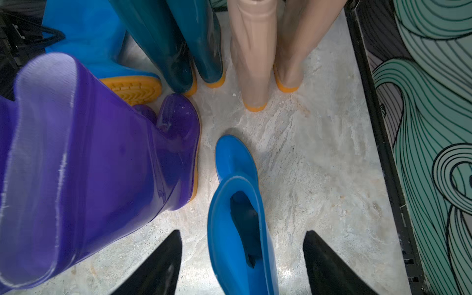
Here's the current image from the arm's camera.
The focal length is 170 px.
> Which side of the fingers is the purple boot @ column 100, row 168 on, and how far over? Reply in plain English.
Seen from the wrist camera, the purple boot @ column 100, row 168 is offset from the fingertips by 121mm to the left.
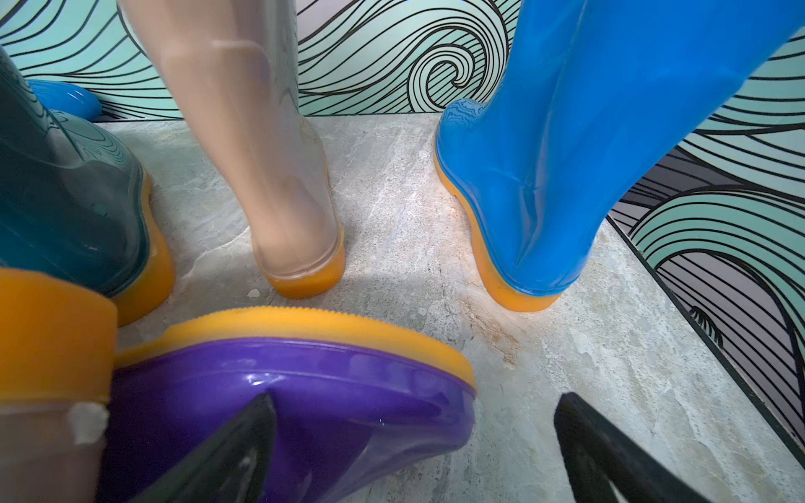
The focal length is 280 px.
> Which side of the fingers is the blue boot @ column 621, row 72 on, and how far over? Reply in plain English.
Seen from the wrist camera, the blue boot @ column 621, row 72 is offset from the fingertips by 76mm to the right.
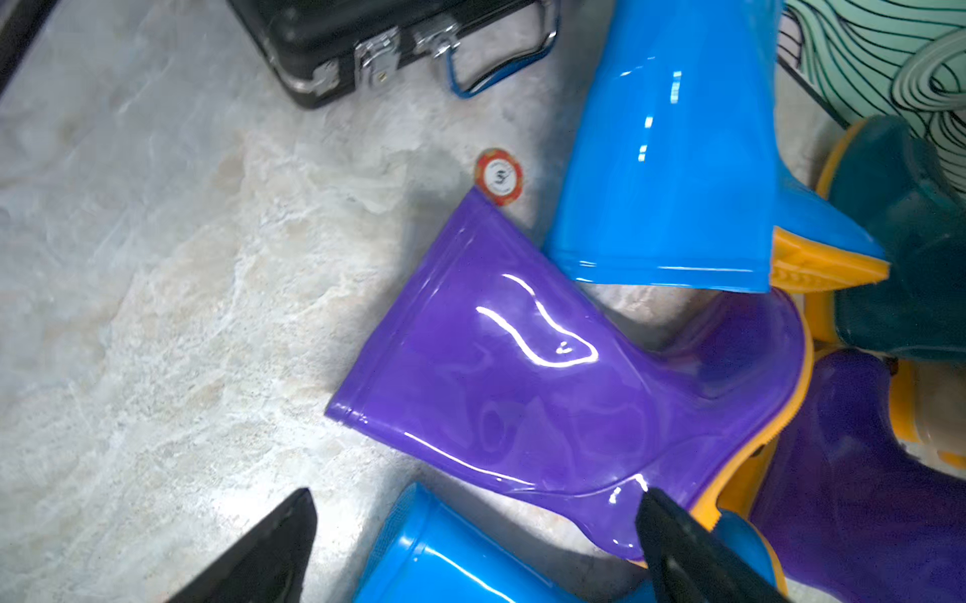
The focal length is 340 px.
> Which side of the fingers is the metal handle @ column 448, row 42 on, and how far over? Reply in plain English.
Seen from the wrist camera, the metal handle @ column 448, row 42 is offset from the fingertips by 18mm to the left.
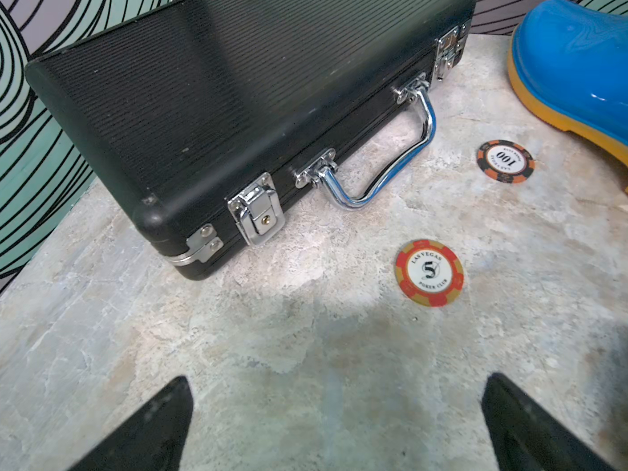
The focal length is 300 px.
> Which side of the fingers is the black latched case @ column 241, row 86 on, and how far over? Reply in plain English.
Seen from the wrist camera, the black latched case @ column 241, row 86 is offset from the fingertips by 60mm to the left.
